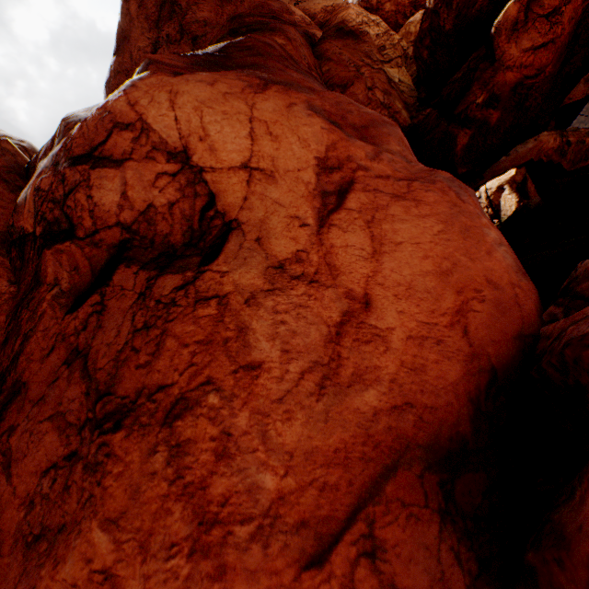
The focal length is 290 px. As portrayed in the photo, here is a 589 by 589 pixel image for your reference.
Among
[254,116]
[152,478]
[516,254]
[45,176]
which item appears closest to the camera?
[152,478]

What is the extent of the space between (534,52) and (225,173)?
17922 millimetres

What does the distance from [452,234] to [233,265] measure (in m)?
5.71

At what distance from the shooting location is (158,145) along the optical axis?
25.4 feet

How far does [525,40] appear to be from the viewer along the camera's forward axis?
14695 mm

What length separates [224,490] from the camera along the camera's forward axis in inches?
180

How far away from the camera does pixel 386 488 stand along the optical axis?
5.11 m

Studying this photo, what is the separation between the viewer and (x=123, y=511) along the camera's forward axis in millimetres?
4449

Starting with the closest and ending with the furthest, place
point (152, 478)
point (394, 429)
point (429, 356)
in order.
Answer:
1. point (152, 478)
2. point (394, 429)
3. point (429, 356)

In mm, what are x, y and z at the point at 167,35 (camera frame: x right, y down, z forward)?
(-9603, -19518, 22188)

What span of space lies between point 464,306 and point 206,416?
20.4 feet

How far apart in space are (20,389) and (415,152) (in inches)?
965

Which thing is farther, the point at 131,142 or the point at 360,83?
the point at 360,83

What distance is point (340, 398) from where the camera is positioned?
5613 mm

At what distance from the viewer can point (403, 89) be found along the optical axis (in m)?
23.3

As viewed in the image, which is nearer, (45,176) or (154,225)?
(154,225)

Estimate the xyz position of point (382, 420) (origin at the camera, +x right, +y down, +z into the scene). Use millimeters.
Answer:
(1685, 2408, 5645)

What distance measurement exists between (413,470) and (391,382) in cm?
163

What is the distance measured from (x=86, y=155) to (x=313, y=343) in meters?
7.97

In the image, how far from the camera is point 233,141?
7.84 metres

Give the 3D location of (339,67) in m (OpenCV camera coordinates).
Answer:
(3.15, -16.02, 20.80)

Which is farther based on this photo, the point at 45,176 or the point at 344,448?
the point at 45,176

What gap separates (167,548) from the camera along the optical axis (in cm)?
414
